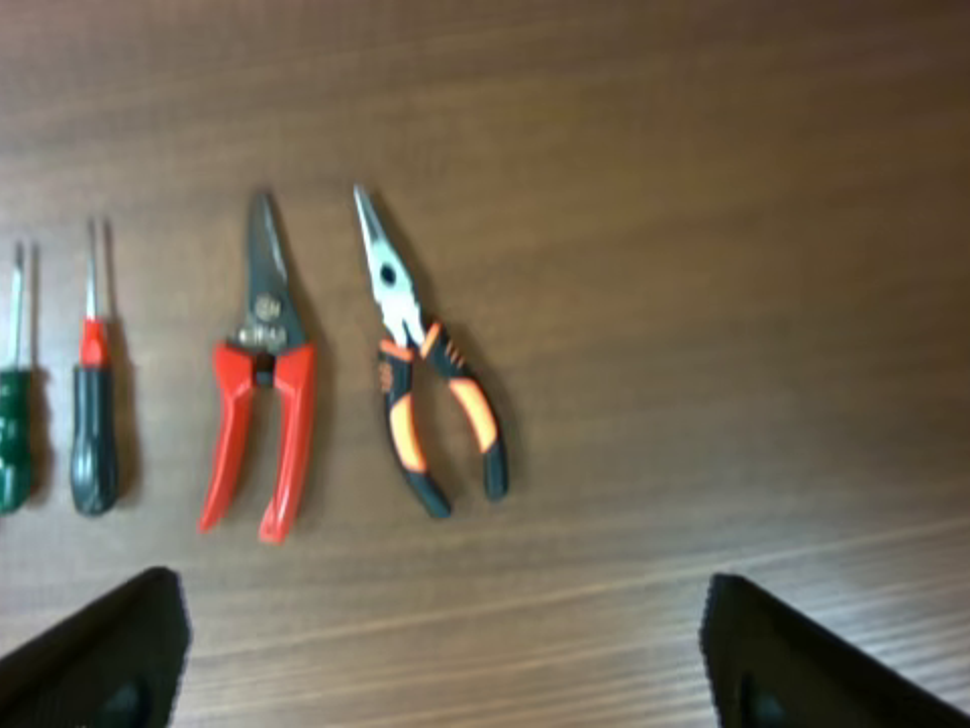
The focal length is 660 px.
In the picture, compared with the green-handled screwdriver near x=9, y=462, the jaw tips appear lower.
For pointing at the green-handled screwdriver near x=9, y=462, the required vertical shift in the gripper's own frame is down.
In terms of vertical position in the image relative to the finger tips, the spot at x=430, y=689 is further down.
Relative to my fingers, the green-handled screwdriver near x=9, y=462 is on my left.
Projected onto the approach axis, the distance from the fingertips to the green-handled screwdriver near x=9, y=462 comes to 202 mm.
